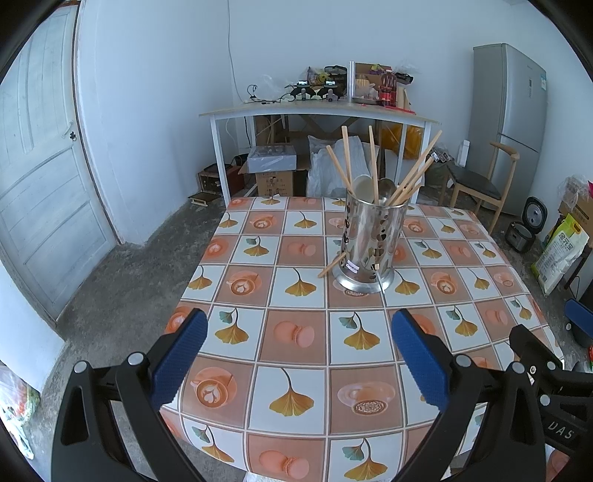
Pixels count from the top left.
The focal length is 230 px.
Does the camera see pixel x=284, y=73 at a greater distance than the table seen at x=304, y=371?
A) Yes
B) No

A) Yes

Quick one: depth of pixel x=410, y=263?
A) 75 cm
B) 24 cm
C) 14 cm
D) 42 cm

D) 42 cm

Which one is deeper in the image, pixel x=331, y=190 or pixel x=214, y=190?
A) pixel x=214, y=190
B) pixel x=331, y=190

A) pixel x=214, y=190

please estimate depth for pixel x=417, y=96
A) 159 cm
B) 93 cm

A) 159 cm

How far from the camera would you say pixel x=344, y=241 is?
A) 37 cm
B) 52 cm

A) 37 cm

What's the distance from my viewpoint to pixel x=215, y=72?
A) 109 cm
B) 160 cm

B) 160 cm

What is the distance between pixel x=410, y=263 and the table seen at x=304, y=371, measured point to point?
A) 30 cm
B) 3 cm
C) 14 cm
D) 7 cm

A) 30 cm

